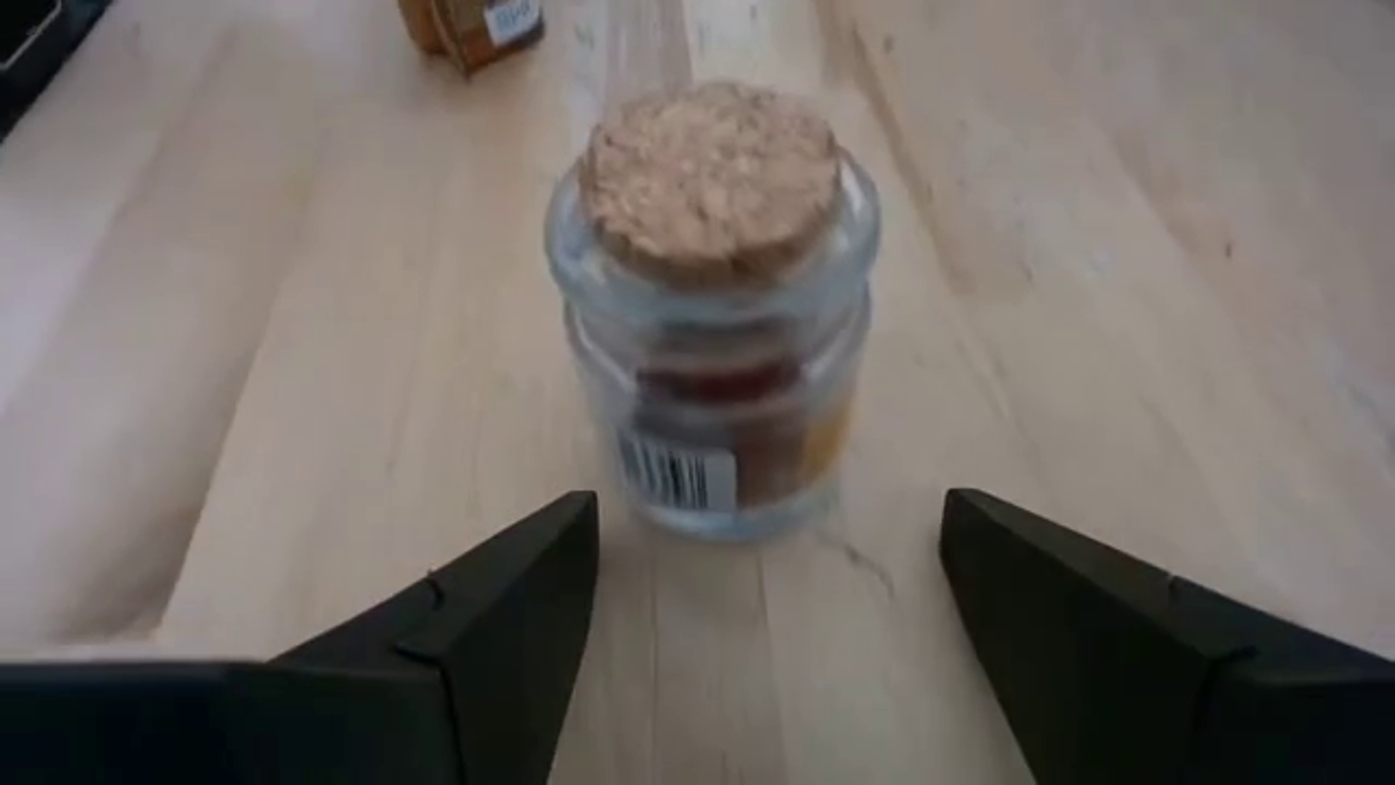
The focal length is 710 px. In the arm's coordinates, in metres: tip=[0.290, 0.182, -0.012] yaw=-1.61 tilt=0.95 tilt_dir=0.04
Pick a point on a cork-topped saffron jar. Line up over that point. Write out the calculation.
Cork-topped saffron jar: pixel (713, 306)
Where the gripper would land: (769, 515)
Error right in the picture ≈ -0.004 m
Error up in the picture ≈ 0.001 m
Picture right, in the arm's axes = (cos(yaw), sin(yaw)) = (cos(-1.61), sin(-1.61)) = (-0.039, -0.999)
Picture up, in the arm's axes = (-sin(yaw), cos(yaw)) = (0.999, -0.039)
Move = error right × picture right + error up × picture up = -0.004 × (-0.039, -0.999) + 0.001 × (0.999, -0.039) = (0.001, 0.004) m
Goal = tip + move = (0.290, 0.182) + (0.001, 0.004) = (0.291, 0.186) m
Distance to move = √(0.001² + 0.004²) = 0.004 m
Lined up already (within 0.02 m)? 0.004 < 0.02, so yes
